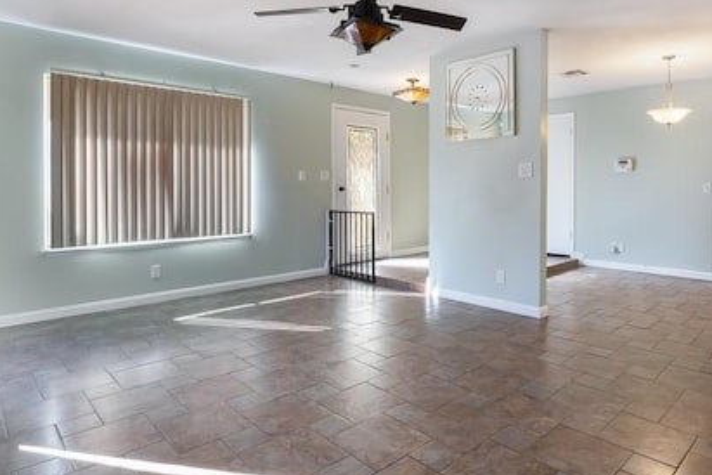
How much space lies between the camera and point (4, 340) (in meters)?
4.11

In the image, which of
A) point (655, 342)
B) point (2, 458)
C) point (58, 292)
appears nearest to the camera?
point (2, 458)

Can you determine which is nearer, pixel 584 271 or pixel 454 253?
pixel 454 253

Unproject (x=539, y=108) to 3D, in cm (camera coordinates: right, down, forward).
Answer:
(162, -114, 391)

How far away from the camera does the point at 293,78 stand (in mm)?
5897

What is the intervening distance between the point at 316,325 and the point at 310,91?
3.20 m

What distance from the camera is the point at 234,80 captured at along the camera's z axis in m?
5.44

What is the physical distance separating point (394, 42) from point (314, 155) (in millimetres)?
2183

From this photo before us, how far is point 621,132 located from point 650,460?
529 cm

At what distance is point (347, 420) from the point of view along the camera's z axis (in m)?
2.61

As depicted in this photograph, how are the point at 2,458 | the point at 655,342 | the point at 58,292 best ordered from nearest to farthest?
the point at 2,458, the point at 655,342, the point at 58,292

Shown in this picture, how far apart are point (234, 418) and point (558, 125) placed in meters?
6.17

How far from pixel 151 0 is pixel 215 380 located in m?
2.71

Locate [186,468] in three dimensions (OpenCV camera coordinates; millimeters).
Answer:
(-712, 982, 2272)

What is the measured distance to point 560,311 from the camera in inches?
175

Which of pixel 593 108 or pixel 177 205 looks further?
pixel 593 108

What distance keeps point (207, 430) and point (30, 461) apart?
28.5 inches

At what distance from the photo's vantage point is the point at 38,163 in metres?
4.46

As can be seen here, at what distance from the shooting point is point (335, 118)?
637 centimetres

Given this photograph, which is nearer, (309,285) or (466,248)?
(466,248)

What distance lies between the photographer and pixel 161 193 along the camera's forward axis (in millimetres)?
5096

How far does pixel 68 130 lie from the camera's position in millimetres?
4519

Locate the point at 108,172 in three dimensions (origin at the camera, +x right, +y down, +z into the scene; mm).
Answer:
(-2308, -647, 4763)
